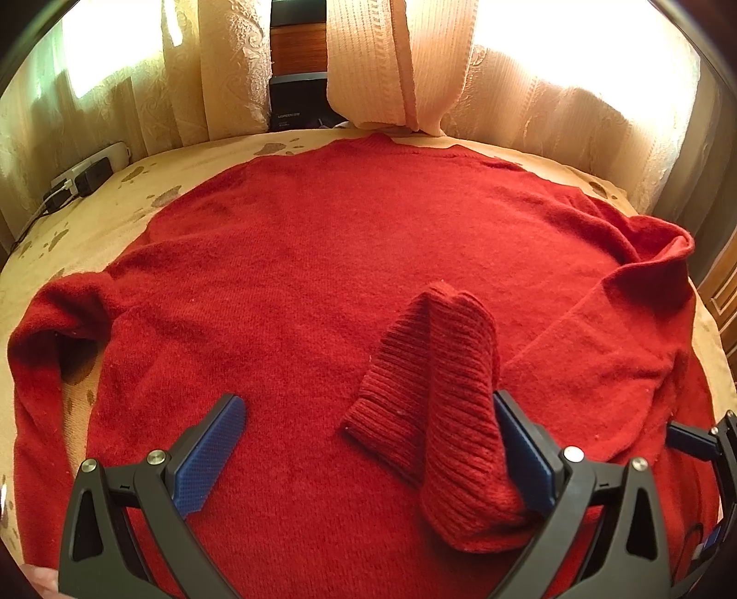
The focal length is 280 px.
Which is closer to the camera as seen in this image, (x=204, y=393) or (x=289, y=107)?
(x=204, y=393)

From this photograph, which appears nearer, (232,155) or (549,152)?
(232,155)

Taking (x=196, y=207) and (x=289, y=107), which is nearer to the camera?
(x=196, y=207)

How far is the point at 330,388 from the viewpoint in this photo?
4.43 inches

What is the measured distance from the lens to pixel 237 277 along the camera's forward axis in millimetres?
145

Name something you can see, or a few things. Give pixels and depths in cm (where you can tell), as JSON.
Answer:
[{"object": "bed", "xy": [119, 202]}, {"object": "sweater", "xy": [350, 275], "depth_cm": 15.1}, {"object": "curtains", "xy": [217, 68]}]

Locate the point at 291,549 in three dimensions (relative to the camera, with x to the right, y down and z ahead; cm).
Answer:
(-2.5, 8.4, 7.3)

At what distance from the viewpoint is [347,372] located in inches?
4.63

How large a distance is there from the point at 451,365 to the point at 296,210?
0.497 feet

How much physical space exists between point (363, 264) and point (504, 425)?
110 mm

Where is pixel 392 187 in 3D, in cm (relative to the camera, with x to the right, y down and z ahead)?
(2.4, -10.2, 21.3)

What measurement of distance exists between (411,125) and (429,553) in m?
0.374

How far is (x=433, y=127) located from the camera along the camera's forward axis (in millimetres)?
290

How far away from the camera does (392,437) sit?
9.6 cm

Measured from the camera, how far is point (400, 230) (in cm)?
17.8

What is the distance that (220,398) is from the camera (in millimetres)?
98

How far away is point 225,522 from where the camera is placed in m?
0.075
